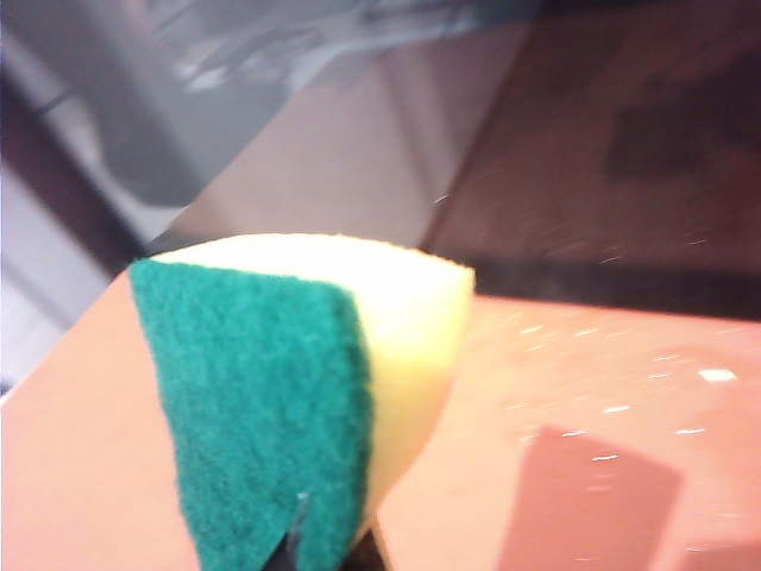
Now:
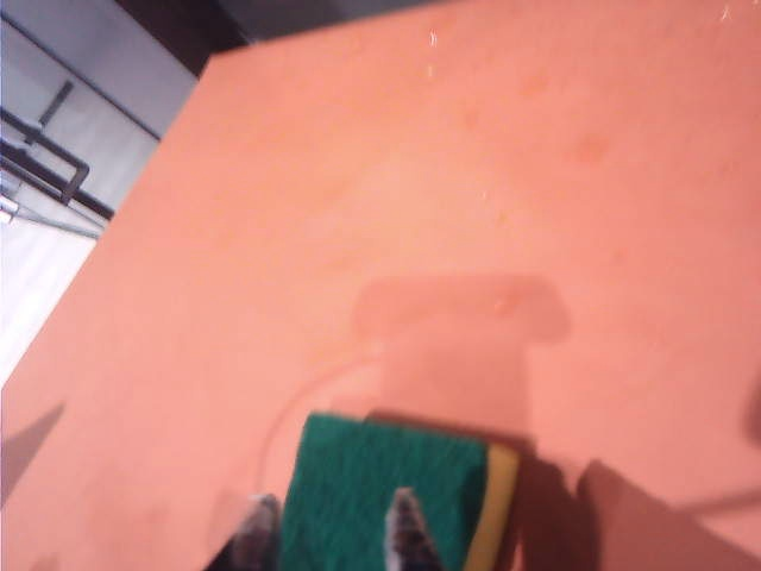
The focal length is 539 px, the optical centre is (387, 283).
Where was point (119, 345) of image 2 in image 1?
[23, 504]
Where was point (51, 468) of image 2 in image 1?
out of view
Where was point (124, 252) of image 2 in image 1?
[31, 420]
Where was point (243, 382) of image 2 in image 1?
[140, 542]
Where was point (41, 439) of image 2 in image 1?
out of view
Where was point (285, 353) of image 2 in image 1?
[178, 520]
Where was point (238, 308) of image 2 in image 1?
[140, 481]
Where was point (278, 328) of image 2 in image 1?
[173, 500]
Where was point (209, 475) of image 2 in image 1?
out of view
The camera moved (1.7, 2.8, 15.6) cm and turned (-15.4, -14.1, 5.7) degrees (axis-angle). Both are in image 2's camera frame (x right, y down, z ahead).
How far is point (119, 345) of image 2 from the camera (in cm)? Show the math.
In image 1: (23, 504)
Lens distortion: small
Without the rotation = (23, 504) rotated by (15.4, 14.1, -5.7) degrees = (221, 355)
Disparity in x = 221 - 119 = 102 px
Pixels from centre = 221 - 387 = -166 px
Depth = (focal length × move right - pixels from centre × move ahead) / disparity = (539 × 1.7 - (-166) × 15.6) / 102 = (916.3 - (-2589.6)) / 102 = 3505.9 / 102 = 34.4 cm
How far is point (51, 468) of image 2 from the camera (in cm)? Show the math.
In image 1: out of view, so can't triangulate
Depth by eye ≈ 32.1 cm
